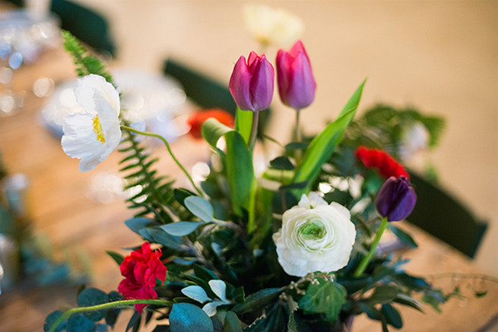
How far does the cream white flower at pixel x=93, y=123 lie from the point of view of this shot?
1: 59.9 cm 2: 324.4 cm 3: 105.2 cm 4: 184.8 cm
1: 59.9 cm
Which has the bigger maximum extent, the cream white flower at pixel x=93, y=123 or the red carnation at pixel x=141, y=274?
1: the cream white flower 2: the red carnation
1: the cream white flower
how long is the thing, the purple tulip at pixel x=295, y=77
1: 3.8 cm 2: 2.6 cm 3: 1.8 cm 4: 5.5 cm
4: 5.5 cm
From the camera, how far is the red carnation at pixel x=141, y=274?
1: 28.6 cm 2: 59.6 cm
2: 59.6 cm
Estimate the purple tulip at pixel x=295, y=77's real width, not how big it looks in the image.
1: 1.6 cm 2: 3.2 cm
2: 3.2 cm
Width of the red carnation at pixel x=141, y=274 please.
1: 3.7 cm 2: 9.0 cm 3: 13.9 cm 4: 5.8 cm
1: 3.7 cm
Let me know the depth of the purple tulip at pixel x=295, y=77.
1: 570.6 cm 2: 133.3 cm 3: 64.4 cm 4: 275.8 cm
3: 64.4 cm
